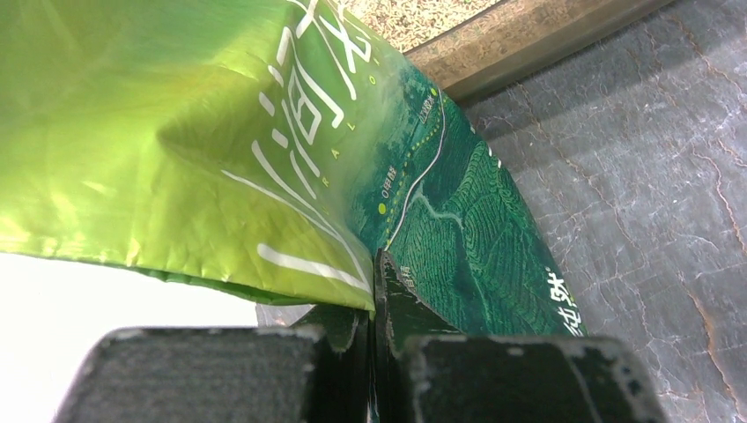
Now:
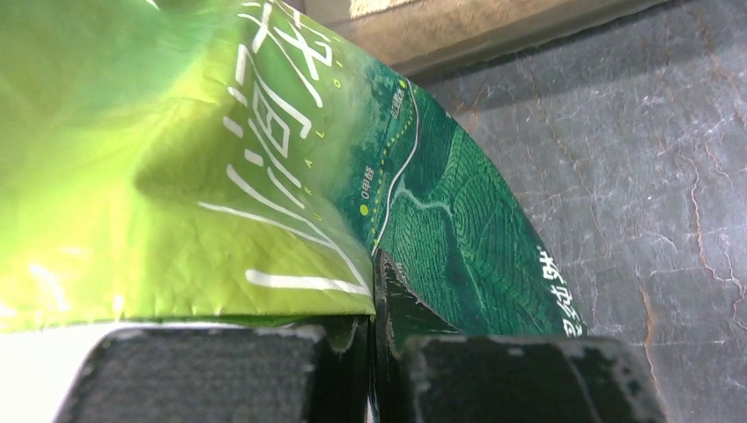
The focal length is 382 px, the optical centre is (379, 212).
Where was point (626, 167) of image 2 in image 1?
[643, 175]
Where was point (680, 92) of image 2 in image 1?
[680, 95]
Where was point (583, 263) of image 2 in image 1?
[622, 278]
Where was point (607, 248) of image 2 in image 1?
[643, 258]
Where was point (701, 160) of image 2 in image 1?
[719, 156]
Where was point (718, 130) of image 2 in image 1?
[728, 125]
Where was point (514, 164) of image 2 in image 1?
[526, 190]
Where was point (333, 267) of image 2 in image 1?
moved
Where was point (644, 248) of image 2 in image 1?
[682, 252]
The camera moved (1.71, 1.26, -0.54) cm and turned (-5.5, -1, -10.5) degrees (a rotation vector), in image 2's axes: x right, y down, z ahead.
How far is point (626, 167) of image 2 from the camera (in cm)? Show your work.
Same point in image 1: (643, 175)
Lens distortion: small
Without the rotation = (643, 175) rotated by (5.5, 1, 10.5) degrees = (661, 188)
Shift in x = 661 − 626 = 35 px
Pixels from centre = 661 − 379 = 282 px
Depth = (focal length × move right − pixels from centre × move ahead) / shift = (382 × 1.71 − 282 × (-0.54)) / 35 = (653.22 − (-152.28)) / 35 = 805.5 / 35 = 23.0 cm
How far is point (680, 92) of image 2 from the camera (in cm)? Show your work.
Same point in image 1: (680, 95)
Lens distortion: small
Without the rotation = (680, 95) rotated by (5.5, 1, 10.5) degrees = (720, 113)
Shift in x = 720 − 680 = 40 px
Pixels from centre = 720 − 379 = 341 px
Depth = (focal length × move right − pixels from centre × move ahead) / shift = (382 × 1.71 − 341 × (-0.54)) / 40 = (653.22 − (-184.14)) / 40 = 837.36 / 40 = 20.9 cm
